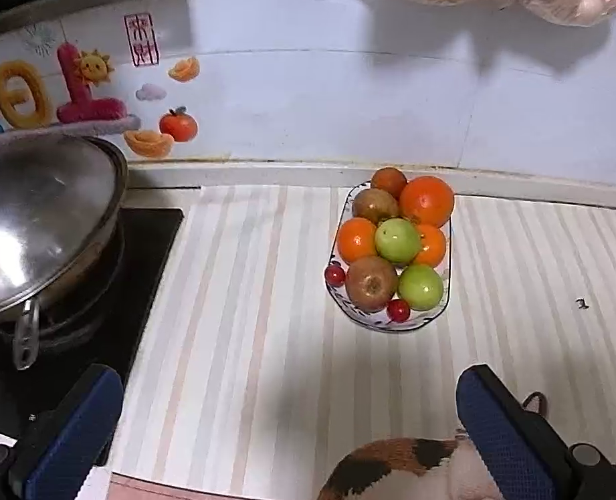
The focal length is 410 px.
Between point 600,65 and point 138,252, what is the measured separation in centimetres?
76.2

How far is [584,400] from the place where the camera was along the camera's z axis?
41.2 centimetres

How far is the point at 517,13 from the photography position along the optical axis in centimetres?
43.0

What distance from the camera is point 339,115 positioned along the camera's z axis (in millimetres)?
581

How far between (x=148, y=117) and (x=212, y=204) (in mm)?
175

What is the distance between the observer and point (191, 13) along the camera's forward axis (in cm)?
46.1

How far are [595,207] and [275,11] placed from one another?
0.665 meters

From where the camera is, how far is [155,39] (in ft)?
1.597

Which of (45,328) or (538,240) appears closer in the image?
(45,328)

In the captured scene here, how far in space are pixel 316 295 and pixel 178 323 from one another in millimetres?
181

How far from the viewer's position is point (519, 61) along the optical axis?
0.484 m

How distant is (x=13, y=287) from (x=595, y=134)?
2.787 ft

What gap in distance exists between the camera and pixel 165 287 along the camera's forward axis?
1.757ft

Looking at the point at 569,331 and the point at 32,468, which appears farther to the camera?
the point at 569,331

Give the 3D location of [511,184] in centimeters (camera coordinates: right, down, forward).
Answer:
(35.1, -11.2, 63.9)

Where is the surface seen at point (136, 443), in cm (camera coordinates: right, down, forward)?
(-18.7, 21.5, 38.9)

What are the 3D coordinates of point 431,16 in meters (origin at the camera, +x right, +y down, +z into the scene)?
(0.164, -0.301, 0.452)

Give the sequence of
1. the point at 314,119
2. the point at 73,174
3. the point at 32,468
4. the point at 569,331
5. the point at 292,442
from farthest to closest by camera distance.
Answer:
the point at 314,119, the point at 569,331, the point at 73,174, the point at 292,442, the point at 32,468

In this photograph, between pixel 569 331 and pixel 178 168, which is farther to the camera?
pixel 178 168

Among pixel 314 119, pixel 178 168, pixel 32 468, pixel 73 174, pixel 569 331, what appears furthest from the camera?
pixel 178 168

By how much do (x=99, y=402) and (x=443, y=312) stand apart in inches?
18.68

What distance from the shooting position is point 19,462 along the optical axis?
0.203 ft

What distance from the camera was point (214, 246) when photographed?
1.911ft
